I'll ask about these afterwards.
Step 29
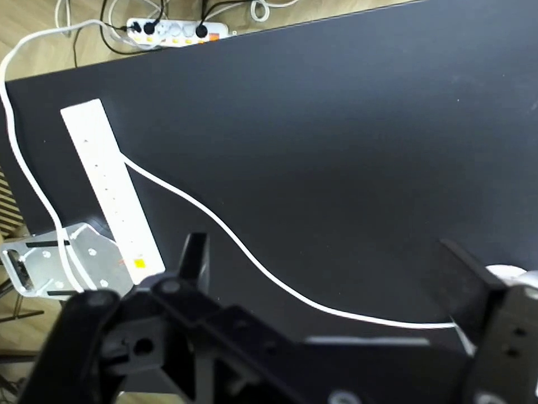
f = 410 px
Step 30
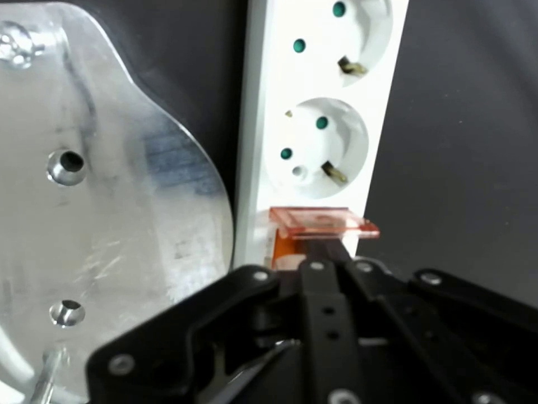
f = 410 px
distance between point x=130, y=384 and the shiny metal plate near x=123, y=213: 4.2 in
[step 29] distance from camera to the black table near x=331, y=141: 24.0 in
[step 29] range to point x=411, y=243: 26.1 in
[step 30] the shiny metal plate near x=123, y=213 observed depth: 6.9 in
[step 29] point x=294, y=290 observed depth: 28.8 in
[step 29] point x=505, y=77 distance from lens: 21.5 in
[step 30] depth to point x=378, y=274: 5.0 in
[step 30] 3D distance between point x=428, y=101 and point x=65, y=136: 6.4 in
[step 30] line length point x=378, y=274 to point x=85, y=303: 5.4 in
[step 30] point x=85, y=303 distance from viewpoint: 7.4 in
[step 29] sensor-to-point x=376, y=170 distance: 24.4 in
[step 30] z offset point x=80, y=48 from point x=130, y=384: 2.6 in
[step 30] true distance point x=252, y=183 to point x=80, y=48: 3.2 in
